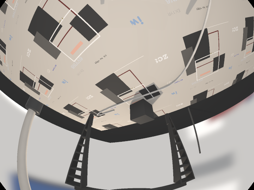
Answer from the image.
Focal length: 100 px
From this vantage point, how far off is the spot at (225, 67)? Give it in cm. The depth is 14.9 cm.
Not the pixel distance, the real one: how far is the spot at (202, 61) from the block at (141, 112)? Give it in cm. The distance is about 18.5 cm.
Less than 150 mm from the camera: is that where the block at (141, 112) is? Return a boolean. False
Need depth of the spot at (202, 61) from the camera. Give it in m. Its depth is about 0.149 m.
